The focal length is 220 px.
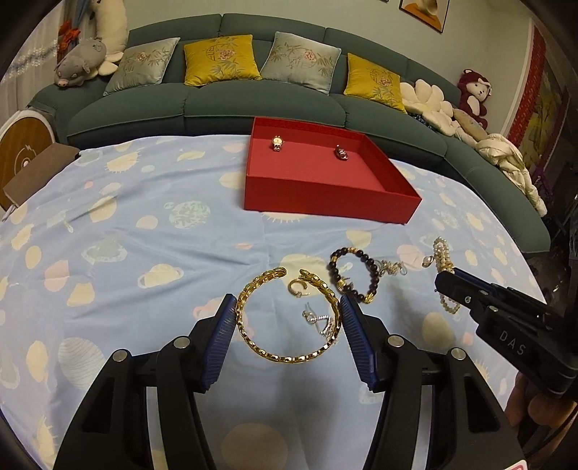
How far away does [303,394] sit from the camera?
14.0 cm

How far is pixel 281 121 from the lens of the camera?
39.6 centimetres

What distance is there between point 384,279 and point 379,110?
109.3 centimetres

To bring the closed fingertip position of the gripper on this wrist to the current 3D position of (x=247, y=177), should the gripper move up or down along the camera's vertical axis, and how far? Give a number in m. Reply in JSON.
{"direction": "up", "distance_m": 0.105}

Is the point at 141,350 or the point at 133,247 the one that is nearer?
the point at 141,350

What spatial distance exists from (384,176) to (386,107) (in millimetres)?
1019

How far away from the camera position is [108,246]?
188 mm

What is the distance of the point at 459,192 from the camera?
18.65 inches

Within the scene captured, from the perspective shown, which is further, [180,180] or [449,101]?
[449,101]

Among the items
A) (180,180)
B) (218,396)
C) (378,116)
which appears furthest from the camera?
(378,116)

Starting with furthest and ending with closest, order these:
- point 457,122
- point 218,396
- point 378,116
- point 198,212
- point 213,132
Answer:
point 457,122 → point 378,116 → point 213,132 → point 198,212 → point 218,396

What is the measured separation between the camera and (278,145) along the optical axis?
0.384 metres

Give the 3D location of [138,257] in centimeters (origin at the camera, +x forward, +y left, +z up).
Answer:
(18.9, 15.5, -1.5)

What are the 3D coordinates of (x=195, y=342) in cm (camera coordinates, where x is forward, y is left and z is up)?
(7.4, 3.6, -3.8)

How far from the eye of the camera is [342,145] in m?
0.443

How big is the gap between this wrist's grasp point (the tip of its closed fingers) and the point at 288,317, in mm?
61

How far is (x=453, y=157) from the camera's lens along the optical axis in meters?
0.959

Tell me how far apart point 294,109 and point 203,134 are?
399 millimetres

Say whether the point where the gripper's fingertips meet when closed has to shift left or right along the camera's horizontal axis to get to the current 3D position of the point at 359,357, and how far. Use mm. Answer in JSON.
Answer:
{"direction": "right", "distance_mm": 28}

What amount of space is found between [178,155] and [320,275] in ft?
1.018

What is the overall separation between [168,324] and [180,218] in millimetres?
130

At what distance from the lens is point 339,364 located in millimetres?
161

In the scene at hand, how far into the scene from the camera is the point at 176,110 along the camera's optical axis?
719 mm

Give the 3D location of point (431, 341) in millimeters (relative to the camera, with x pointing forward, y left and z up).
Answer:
(183, -147, -103)

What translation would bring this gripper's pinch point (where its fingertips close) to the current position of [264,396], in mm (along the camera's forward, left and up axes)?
(5, 19, -77)

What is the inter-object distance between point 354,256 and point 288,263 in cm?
7.8
